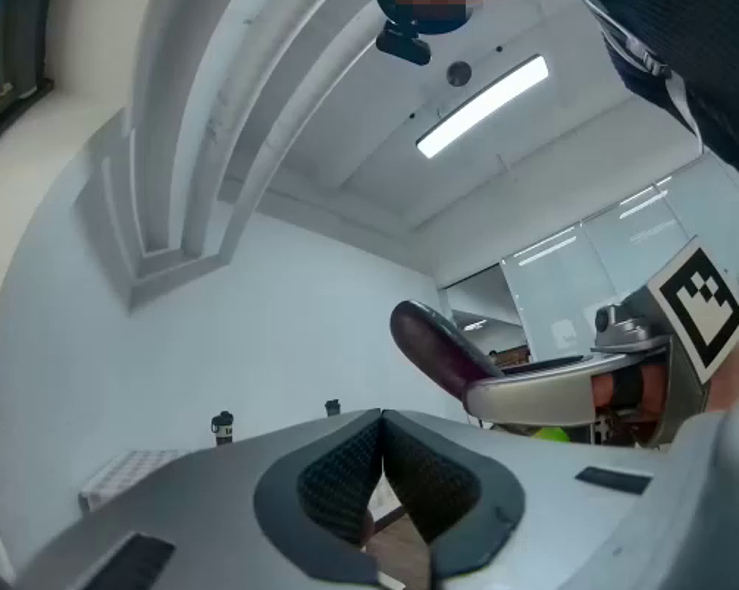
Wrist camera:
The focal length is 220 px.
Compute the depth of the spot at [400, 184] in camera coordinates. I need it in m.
2.524 meters
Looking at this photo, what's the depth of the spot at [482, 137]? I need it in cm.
192.9 centimeters
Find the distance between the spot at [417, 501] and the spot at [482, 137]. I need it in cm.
285.7 centimeters
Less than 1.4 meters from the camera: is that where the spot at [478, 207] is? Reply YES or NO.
NO
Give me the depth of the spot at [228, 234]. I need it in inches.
43.8 inches
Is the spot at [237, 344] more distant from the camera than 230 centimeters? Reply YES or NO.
NO
